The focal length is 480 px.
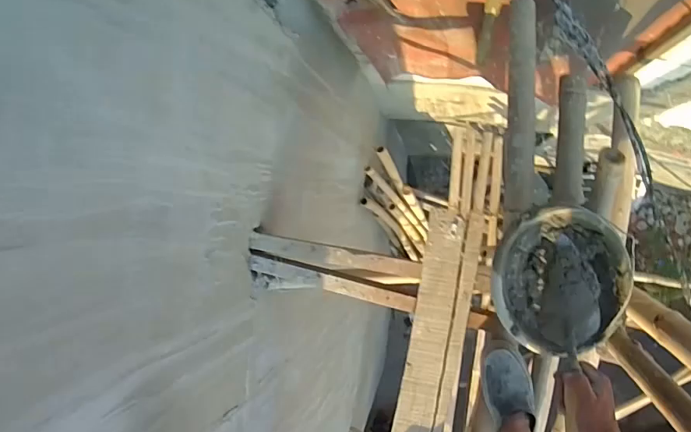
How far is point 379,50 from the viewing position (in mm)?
1678

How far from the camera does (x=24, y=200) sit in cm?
42.4

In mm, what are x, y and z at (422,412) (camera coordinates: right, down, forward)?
(173, 423, 972)

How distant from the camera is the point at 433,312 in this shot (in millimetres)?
974

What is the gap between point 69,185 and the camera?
1.633 feet

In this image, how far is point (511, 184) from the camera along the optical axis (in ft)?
3.14

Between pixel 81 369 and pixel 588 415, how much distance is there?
647 millimetres

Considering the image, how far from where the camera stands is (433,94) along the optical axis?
250.9 centimetres

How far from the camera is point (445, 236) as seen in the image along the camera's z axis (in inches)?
38.61

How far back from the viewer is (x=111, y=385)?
0.59m

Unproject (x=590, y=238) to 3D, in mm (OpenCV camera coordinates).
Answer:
(444, 26, 790)

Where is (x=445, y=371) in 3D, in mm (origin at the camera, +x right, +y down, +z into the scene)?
(218, 328, 973)

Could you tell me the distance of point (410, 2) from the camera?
1.24 meters
